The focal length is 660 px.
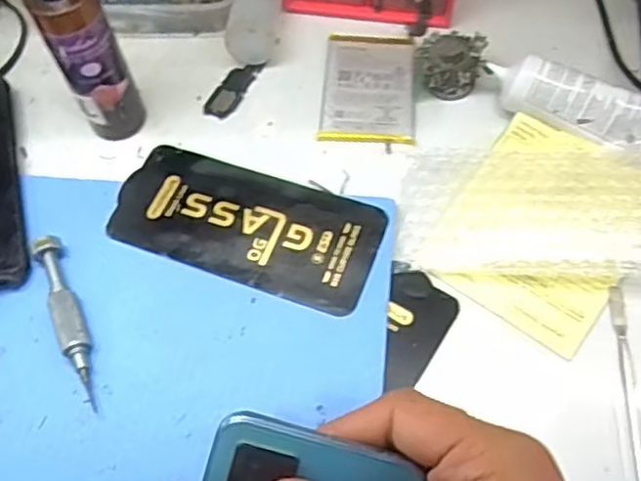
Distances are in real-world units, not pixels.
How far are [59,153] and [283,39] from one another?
0.18 m

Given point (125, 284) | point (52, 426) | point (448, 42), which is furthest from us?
point (448, 42)

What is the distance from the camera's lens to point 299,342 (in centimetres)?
35.9

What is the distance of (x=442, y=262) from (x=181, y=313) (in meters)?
0.15

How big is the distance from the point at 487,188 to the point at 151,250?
20.5 centimetres

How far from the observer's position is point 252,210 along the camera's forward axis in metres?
0.40

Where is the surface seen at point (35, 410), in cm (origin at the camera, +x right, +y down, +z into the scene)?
(-15.1, 9.0, 34.9)

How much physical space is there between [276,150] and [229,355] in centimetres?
14.6

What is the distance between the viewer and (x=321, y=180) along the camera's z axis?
418 mm

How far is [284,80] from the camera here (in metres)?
0.46

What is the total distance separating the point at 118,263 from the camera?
386mm

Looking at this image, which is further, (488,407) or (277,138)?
(277,138)

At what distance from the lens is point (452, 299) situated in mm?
376

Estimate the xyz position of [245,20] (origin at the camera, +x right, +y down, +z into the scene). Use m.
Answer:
(-0.051, -0.150, 0.447)

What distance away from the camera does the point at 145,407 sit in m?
0.35

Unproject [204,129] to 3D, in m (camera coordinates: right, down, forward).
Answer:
(-0.078, -0.075, 0.443)

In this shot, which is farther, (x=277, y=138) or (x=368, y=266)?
(x=277, y=138)

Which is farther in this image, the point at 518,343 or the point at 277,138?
the point at 277,138

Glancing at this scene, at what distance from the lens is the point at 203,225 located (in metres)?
0.40

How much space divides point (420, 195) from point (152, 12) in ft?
0.80

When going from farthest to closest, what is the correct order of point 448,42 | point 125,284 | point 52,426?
point 448,42, point 125,284, point 52,426

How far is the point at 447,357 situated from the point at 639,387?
0.10 m

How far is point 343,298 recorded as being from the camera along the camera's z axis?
370mm
